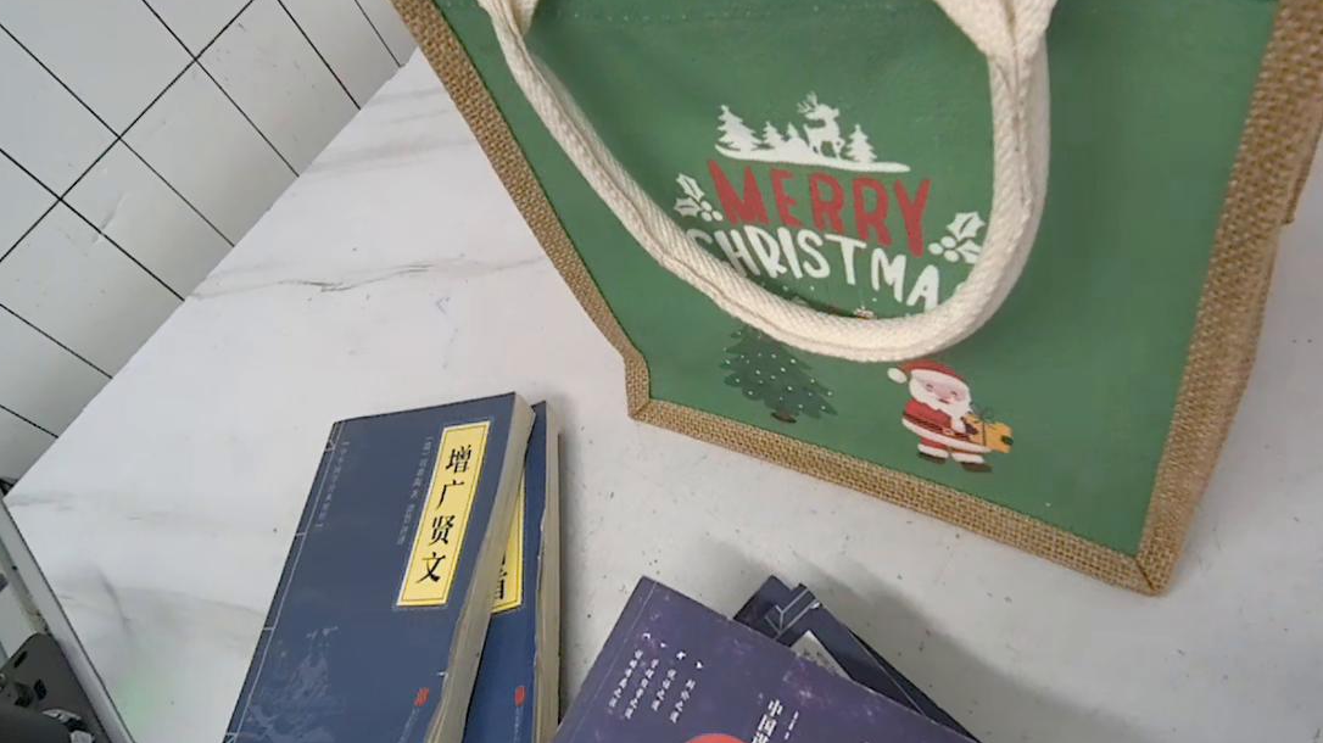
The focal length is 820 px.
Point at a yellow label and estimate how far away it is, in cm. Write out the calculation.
Pixel: (437, 542)
Edge pixels: (420, 606), (471, 423)
Size in pixels = √((471 − 420)² + (606 − 423)²) = 190 px
True size ≈ 9.0 cm
Distance = focal length × true size / size in pixels = 820 × 9.0 / 190 = 38.8 cm
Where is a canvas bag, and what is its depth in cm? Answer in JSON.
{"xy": [900, 151], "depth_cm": 21.5}
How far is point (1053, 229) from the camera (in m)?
0.216
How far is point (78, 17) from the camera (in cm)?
57.7
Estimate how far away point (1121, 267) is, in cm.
21.3
